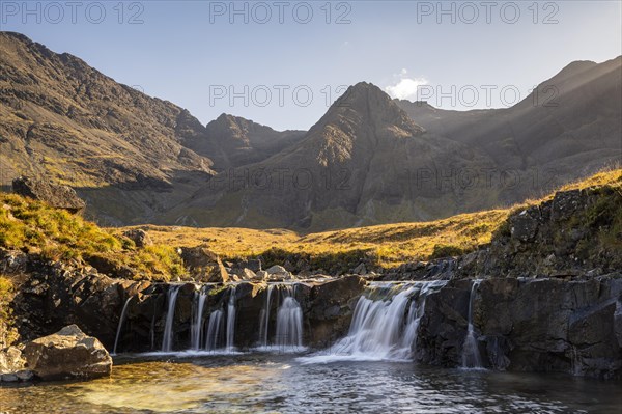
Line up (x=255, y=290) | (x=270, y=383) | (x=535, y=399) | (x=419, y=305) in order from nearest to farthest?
(x=535, y=399)
(x=270, y=383)
(x=419, y=305)
(x=255, y=290)

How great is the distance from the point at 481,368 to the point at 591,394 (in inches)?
207

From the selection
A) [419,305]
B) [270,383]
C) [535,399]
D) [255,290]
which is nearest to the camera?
[535,399]

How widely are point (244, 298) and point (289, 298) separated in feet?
8.89

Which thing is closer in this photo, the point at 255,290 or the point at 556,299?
the point at 556,299

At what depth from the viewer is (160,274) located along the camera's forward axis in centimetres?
3375

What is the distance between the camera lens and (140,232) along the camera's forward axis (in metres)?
36.1

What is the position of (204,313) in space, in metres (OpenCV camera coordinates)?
(-6.26, 6.29, 30.23)

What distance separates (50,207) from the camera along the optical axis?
1288 inches

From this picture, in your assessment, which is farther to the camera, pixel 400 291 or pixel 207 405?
pixel 400 291

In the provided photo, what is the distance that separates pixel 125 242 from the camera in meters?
34.2

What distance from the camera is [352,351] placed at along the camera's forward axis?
2664 centimetres

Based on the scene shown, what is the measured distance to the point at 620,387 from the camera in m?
17.1

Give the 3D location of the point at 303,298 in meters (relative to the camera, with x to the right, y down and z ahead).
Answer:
(-0.46, 5.38, 30.27)

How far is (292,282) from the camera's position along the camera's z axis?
32094 mm

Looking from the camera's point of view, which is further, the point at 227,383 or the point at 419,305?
the point at 419,305

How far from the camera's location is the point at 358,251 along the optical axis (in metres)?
55.7

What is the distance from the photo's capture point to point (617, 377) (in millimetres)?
18125

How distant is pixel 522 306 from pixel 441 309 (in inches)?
147

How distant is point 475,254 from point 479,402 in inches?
800

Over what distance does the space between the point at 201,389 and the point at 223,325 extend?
36.0 feet

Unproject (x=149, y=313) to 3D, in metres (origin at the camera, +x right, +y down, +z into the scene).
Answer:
(-9.29, 6.15, 29.56)

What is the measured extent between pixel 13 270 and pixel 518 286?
24.7 meters
